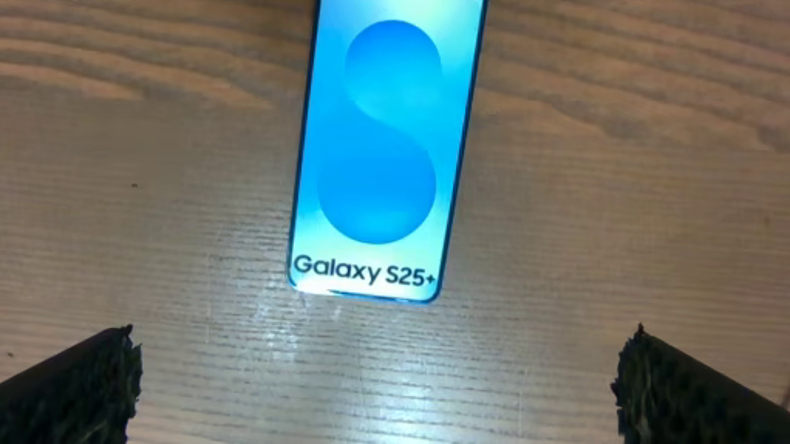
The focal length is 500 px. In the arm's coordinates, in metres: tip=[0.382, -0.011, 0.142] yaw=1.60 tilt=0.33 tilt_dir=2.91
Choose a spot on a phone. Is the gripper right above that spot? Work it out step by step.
Phone: pixel (401, 5)
Going straight down, the gripper lands at: (354, 210)
Gap right in the picture ≈ 0.020 m
Gap up in the picture ≈ 0.092 m
Picture right, in the arm's axes = (cos(yaw), sin(yaw)) = (cos(1.60), sin(1.60)) = (-0.029, 1.000)
Picture up, in the arm's axes = (-sin(yaw), cos(yaw)) = (-1.000, -0.029)
Move = gap right × picture right + gap up × picture up = 0.020 × (-0.029, 1.000) + 0.092 × (-1.000, -0.029) = (-0.093, 0.017) m
Goal = tip + move = (0.382, -0.011) + (-0.093, 0.017) = (0.289, 0.006) m
Length of the move = √((-0.093)² + 0.017²) = 0.095 m
Lined up (within 0.02 m)? 0.095 ≥ 0.02, so no
